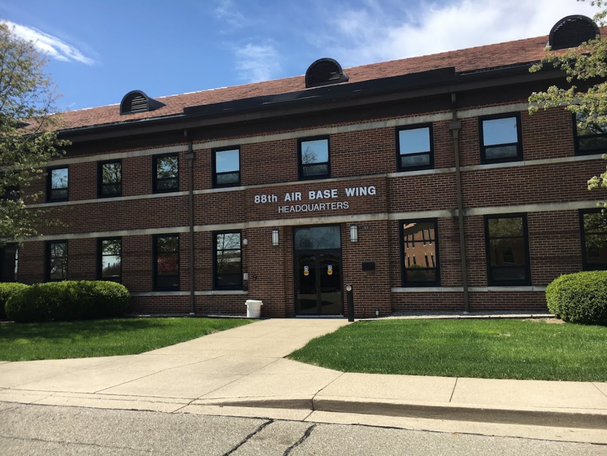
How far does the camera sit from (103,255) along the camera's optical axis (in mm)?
17719

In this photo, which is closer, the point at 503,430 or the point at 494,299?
the point at 503,430

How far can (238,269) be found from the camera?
16094 mm

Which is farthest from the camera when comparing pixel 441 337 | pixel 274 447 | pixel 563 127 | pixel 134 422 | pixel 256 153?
pixel 256 153

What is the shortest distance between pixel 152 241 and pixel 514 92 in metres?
12.8

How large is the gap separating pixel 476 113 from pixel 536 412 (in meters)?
10.8

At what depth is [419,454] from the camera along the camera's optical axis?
164 inches

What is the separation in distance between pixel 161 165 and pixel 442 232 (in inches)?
403

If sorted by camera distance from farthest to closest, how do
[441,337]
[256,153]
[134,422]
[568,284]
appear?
[256,153]
[568,284]
[441,337]
[134,422]

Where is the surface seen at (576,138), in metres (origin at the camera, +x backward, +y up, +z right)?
(-13.23, 2.52, 7.65)

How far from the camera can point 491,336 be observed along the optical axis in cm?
916

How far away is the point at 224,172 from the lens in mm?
16547

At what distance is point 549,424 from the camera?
479 cm

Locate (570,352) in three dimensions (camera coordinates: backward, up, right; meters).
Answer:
(-7.39, -1.95, 4.18)

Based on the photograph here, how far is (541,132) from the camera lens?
13406 millimetres

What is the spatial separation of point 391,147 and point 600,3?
20.6ft

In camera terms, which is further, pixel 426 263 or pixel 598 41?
pixel 426 263

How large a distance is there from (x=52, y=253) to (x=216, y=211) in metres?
7.17

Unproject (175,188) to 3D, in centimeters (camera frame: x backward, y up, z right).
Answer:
(-1702, 143, -461)

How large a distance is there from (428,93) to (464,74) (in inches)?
43.6

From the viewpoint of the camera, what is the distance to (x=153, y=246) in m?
17.0

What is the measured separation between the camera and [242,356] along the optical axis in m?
8.68
